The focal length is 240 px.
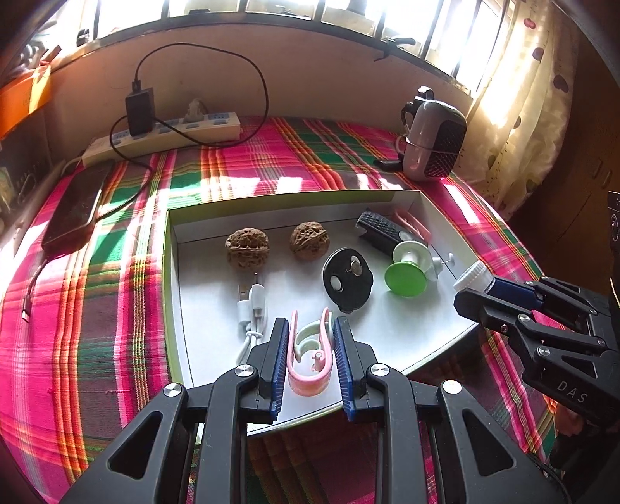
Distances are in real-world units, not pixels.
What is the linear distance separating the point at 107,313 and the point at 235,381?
12.8 cm

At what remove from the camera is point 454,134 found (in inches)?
10.51

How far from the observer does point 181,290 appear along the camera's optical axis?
0.144m

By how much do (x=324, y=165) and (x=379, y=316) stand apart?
8.30 inches

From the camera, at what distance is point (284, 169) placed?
10.61 inches

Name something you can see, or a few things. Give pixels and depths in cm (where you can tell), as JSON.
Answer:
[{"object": "power strip", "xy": [163, 134], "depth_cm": 25.1}, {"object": "white cable", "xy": [252, 314]}, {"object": "jar", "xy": [474, 275], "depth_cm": 12.3}, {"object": "green-and-white spool", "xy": [407, 273], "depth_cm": 16.2}, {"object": "phone", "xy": [74, 206]}, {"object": "black remote", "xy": [382, 233], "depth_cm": 18.9}]

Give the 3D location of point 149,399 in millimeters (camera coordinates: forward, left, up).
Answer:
(98, 92, -78)

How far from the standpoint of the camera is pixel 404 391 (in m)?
0.065

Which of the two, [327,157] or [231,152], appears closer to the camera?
[231,152]

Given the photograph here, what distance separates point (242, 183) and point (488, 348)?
28.9cm

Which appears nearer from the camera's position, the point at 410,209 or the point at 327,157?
the point at 410,209

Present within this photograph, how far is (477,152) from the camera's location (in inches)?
21.91

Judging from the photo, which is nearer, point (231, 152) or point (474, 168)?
point (231, 152)

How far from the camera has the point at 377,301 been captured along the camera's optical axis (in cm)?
17.2

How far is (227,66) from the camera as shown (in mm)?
292

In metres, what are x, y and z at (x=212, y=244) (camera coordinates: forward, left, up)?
(0.175, 0.075, 0.015)

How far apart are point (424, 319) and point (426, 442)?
0.315 ft

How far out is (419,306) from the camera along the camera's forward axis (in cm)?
17.7
